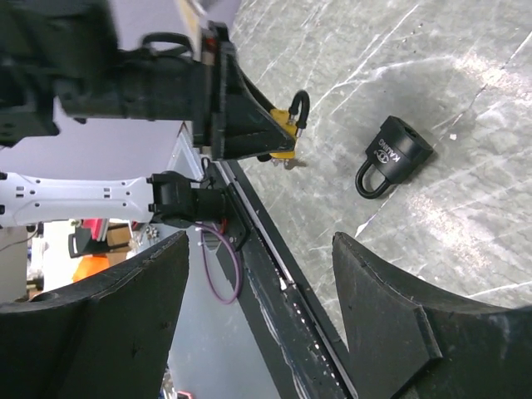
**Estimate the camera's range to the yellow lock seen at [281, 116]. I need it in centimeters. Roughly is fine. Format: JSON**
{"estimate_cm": 33}

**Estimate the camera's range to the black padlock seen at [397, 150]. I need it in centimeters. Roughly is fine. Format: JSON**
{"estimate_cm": 32}

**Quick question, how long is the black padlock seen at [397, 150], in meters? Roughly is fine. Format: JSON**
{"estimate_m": 0.09}

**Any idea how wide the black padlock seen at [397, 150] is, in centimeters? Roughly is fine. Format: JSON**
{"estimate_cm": 5}

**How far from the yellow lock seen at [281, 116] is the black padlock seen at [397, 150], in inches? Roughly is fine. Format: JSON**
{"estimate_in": 5}

